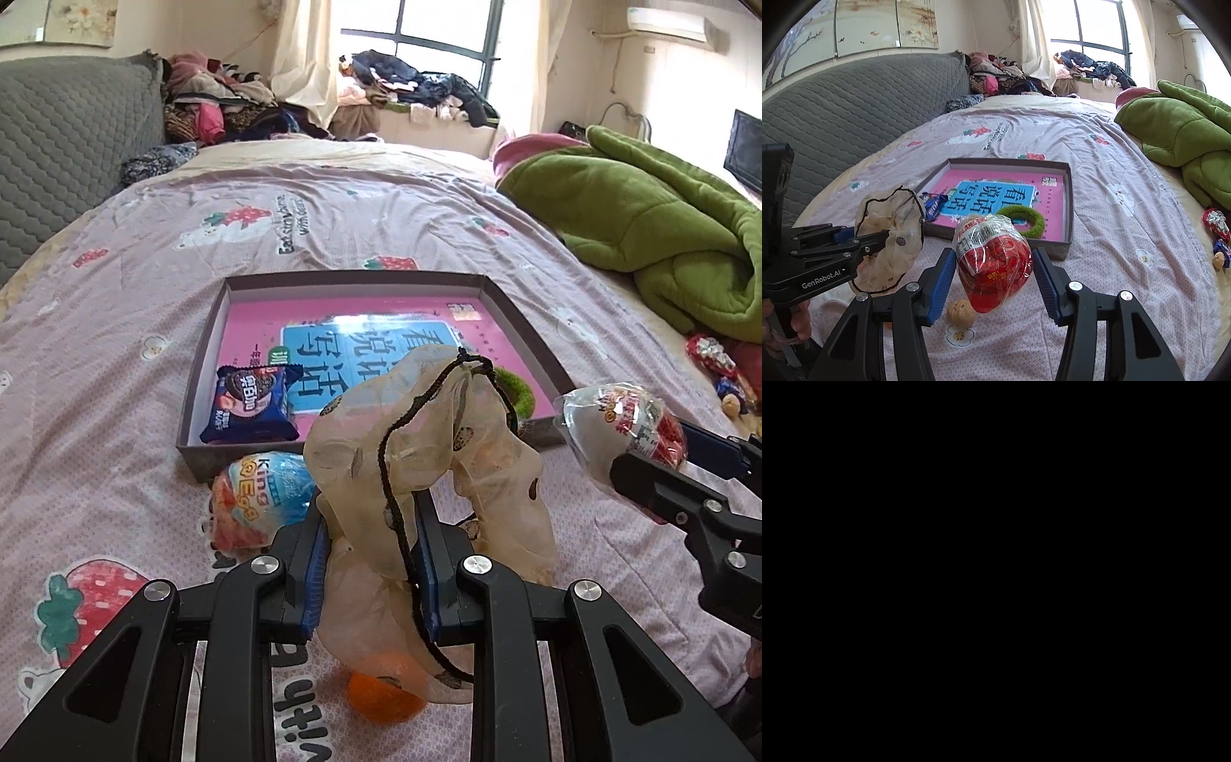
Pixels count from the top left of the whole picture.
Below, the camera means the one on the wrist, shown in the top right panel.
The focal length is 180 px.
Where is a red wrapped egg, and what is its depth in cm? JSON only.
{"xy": [994, 258], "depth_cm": 10.6}
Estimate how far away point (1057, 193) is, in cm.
32.9
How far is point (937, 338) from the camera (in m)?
0.155
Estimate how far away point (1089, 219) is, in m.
0.270
